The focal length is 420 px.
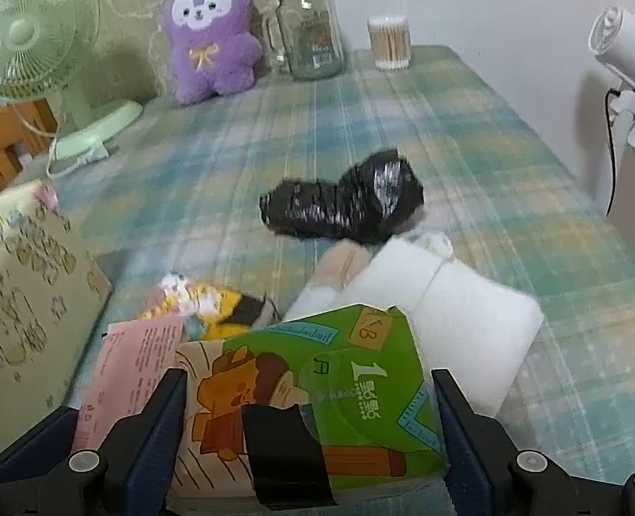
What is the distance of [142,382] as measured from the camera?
13.4 centimetres

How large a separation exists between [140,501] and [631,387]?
20.3 cm

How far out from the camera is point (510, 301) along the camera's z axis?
0.18 meters

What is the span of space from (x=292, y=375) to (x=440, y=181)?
239 millimetres

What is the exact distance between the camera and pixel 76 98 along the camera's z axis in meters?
0.55

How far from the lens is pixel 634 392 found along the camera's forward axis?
15.1cm

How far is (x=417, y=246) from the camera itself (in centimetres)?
21.3

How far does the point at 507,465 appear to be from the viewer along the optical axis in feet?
0.24

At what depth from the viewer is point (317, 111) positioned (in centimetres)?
45.3

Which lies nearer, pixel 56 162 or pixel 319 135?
pixel 319 135

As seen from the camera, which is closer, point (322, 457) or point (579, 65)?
point (322, 457)

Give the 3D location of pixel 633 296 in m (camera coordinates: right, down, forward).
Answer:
(0.179, 0.020, 0.190)

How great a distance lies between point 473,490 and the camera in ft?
0.24

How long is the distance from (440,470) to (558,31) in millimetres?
758

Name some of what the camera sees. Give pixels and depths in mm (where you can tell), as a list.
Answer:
- yellow tissue pack (208, 303): 216 mm
- beige roll (338, 265): 228 mm
- glass jar (311, 31)
- cotton swab tub (390, 41): 503 mm
- green tissue pack (311, 382): 103 mm
- green desk fan (29, 38): 390 mm

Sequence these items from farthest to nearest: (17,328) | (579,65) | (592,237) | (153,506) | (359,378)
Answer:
(579,65)
(592,237)
(17,328)
(359,378)
(153,506)

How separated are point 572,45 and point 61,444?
837 millimetres

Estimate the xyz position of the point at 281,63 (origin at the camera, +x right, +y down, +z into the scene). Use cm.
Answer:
(-5.5, -30.5, 61.6)
